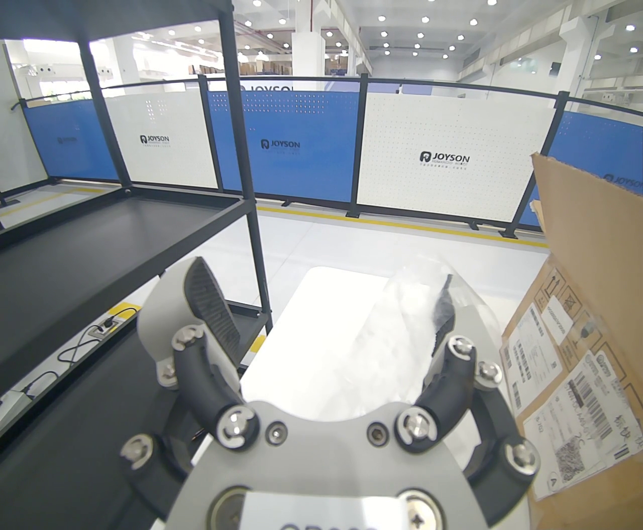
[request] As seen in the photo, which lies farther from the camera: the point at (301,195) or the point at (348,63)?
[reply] point at (348,63)
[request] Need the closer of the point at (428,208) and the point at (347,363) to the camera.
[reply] point at (347,363)
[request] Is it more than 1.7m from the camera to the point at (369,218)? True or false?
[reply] True.
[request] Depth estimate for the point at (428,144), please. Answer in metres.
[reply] 2.00
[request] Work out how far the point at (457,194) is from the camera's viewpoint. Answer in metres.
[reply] 2.17
